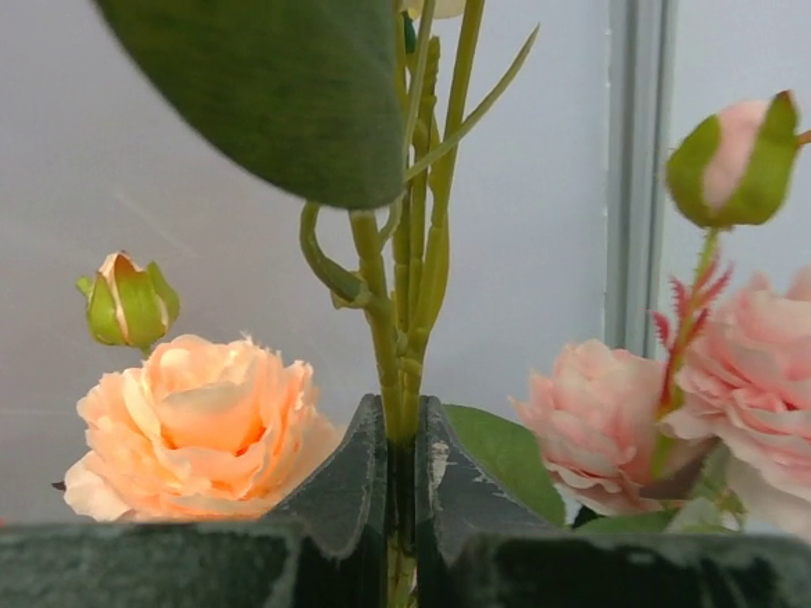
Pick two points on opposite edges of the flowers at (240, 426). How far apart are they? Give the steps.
Real size ≈ 6.6 cm
Opposite edges: (88, 428), (334, 425)
Size in pixels = √((334 − 88)² + (428 − 425)²) = 246 px
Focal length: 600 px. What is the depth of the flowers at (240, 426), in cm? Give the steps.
Distance from the camera = focal length × real size / size in pixels = 600 × 6.6 / 246 = 16.1 cm
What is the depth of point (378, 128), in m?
0.075
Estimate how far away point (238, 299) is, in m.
0.263
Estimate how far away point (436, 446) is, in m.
0.107
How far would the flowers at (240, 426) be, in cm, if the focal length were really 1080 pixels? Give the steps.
Distance from the camera = focal length × real size / size in pixels = 1080 × 6.6 / 246 = 29.0 cm
